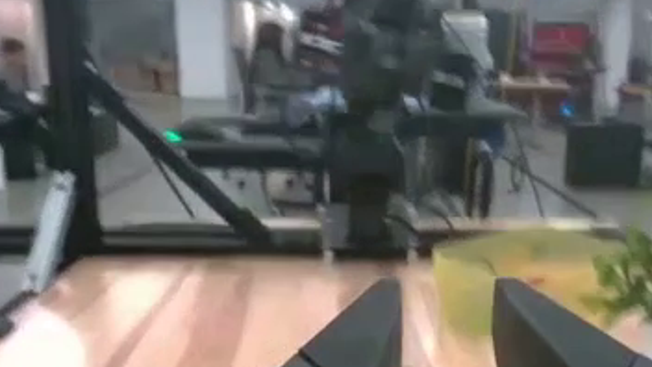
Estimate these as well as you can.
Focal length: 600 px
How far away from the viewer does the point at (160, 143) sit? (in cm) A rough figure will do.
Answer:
about 78 cm
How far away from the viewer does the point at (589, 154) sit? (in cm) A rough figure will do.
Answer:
about 426 cm
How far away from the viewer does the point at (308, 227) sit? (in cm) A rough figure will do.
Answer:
about 86 cm
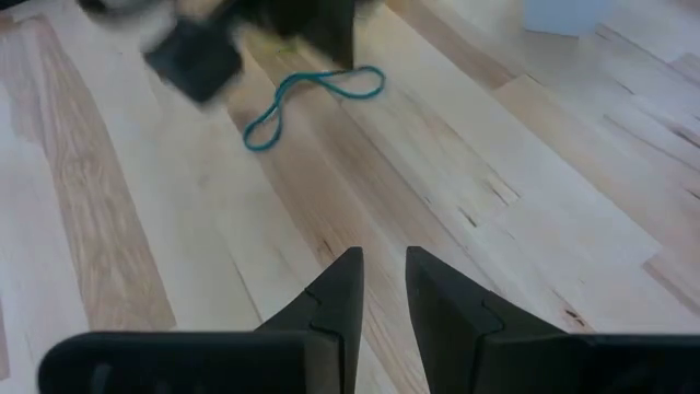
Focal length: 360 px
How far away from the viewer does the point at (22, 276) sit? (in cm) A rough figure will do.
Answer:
about 22 cm
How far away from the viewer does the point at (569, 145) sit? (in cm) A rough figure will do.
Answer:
about 24 cm
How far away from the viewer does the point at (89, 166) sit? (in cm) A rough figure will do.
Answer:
about 26 cm
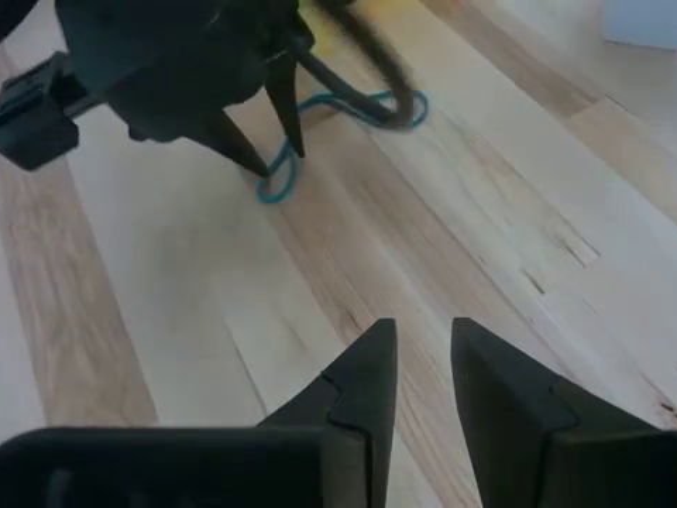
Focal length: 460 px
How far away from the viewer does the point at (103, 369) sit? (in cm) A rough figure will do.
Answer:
about 23 cm
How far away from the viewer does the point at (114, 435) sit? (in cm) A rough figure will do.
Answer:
about 4 cm
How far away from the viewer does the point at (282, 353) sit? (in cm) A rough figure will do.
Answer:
about 22 cm
